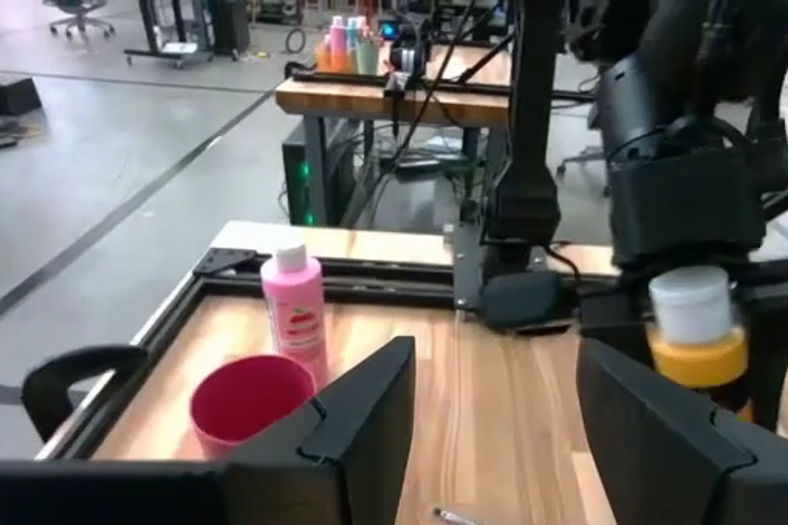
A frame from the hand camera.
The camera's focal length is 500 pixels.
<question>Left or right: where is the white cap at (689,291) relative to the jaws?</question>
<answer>right</answer>
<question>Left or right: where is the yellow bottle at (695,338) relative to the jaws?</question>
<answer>right</answer>
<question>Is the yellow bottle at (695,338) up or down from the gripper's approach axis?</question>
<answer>down</answer>
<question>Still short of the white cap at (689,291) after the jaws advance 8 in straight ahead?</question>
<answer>no</answer>
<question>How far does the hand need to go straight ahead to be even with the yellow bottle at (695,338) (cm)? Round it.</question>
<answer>approx. 8 cm</answer>
